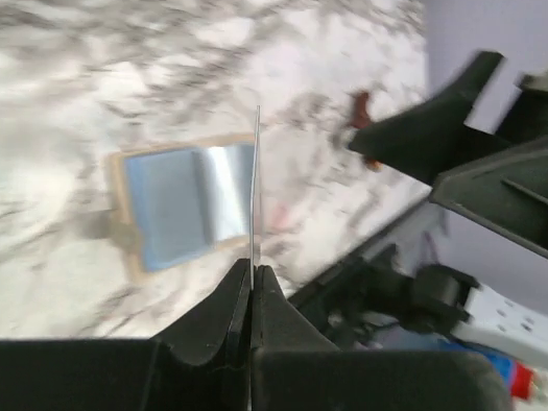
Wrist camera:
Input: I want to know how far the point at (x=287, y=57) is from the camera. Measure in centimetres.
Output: 44.8cm.
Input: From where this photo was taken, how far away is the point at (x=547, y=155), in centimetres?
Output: 19.5cm.
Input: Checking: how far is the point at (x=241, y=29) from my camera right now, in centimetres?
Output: 39.6cm.
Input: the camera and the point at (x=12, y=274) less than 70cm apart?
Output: Yes.
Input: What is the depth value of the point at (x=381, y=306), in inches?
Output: 22.3in.
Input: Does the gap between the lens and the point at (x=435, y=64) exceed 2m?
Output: No.
